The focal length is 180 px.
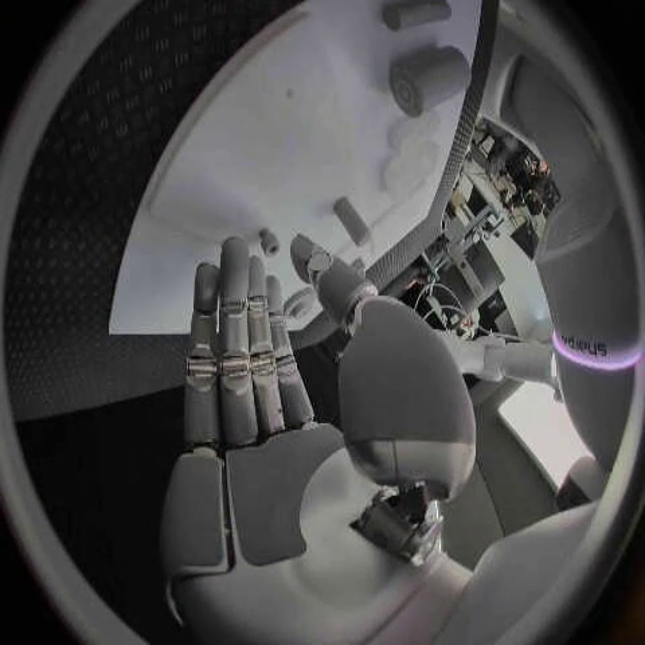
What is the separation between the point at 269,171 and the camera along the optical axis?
0.100m

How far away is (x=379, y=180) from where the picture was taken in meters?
0.171

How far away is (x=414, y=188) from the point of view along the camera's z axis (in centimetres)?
21.7

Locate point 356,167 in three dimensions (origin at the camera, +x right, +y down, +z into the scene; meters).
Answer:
(0.035, -0.113, 0.139)

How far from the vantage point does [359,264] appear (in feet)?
0.931

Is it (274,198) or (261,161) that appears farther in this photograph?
(274,198)

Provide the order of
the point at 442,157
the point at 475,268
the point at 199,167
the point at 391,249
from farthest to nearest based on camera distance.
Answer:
the point at 475,268 → the point at 391,249 → the point at 442,157 → the point at 199,167

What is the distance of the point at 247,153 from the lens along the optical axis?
0.082m

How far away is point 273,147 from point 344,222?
79mm

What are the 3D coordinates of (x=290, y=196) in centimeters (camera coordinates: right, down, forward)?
(-2.2, -7.9, 12.8)

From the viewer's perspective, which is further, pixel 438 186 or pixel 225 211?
pixel 438 186

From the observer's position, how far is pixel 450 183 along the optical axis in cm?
28.7

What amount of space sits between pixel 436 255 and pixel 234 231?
1324 mm

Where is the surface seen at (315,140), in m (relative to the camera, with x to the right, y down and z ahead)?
(-0.002, -0.099, 0.099)

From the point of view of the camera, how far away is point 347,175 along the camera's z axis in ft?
0.467

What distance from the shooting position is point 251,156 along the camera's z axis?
0.280 feet

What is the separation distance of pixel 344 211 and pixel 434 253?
1297 mm

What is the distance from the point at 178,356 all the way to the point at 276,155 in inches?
9.10

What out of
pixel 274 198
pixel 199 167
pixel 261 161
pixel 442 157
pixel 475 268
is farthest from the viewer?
pixel 475 268

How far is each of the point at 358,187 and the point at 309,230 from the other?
2.45 inches

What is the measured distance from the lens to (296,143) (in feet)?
0.308

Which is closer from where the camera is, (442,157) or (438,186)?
(442,157)

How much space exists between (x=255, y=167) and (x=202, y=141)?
3.7 cm
